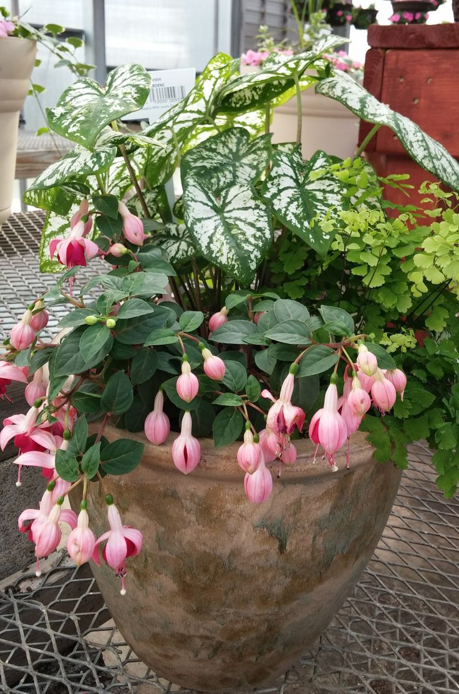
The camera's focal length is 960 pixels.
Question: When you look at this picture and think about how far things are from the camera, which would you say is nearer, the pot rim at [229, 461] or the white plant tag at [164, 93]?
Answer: Going with the pot rim.

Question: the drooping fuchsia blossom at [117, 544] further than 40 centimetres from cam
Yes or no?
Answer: yes

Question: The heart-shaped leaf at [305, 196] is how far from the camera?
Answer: Roughly 101.1 centimetres from the viewpoint.

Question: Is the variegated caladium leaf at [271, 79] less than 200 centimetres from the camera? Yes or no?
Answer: yes

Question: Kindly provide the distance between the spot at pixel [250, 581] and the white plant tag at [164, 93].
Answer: Estimated: 62.9 centimetres.

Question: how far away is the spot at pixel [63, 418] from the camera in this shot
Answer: Roughly 88.7 centimetres.

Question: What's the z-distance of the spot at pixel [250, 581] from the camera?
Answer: Around 90.0 centimetres.

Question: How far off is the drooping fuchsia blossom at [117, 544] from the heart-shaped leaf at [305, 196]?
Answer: The distance is about 42.2 centimetres.

